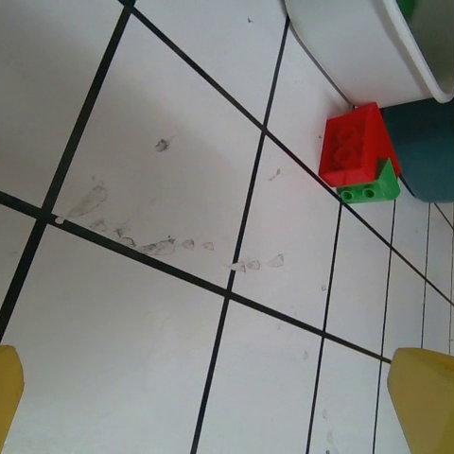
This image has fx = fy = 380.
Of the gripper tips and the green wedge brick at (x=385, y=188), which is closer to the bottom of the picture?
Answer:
The gripper tips
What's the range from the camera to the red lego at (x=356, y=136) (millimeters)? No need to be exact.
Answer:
253 millimeters
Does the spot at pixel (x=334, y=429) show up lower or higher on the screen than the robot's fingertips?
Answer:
Lower
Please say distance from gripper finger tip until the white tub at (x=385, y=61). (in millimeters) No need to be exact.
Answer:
237 millimeters
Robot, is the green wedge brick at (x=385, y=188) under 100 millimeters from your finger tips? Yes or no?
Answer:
No
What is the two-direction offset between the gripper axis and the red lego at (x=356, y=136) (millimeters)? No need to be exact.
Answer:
Right 104 millimeters, up 16 millimeters
